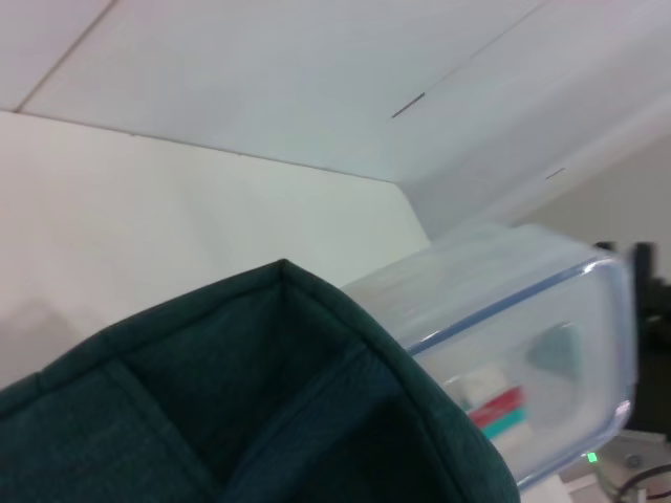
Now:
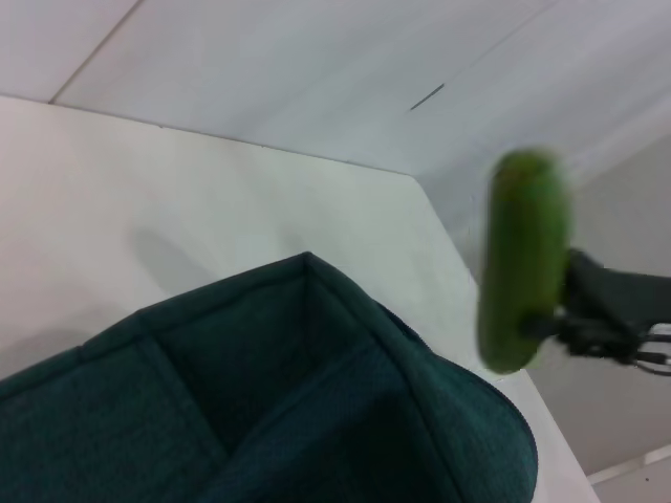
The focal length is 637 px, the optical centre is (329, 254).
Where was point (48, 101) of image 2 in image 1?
[14, 109]
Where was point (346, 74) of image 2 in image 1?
[323, 83]
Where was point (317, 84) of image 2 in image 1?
[293, 92]
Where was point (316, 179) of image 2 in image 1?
[294, 187]
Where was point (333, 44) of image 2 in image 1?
[308, 53]
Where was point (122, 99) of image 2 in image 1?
[90, 107]
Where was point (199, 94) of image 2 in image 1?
[171, 103]
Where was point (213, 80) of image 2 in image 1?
[185, 88]
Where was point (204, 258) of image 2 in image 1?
[174, 269]
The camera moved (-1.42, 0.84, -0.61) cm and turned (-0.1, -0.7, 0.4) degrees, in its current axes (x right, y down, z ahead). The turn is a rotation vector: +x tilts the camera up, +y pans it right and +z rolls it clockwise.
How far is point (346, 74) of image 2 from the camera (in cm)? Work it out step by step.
In image 1: (323, 83)
Lens distortion: small
Corrected for the turn = (323, 83) rotated by (0.1, 0.7, -0.4) degrees = (330, 82)
Parallax in x = 330 - 346 = -16 px
Pixels from centre = 330 - 329 = 1 px
Depth = (focal length · move right - pixels from centre · move ahead) / parallax = (637 · (-1.42) - 1 · (-0.61)) / (-16) = (-904.54 - (-0.61)) / (-16) = -903.93 / (-16) = 56.5 cm
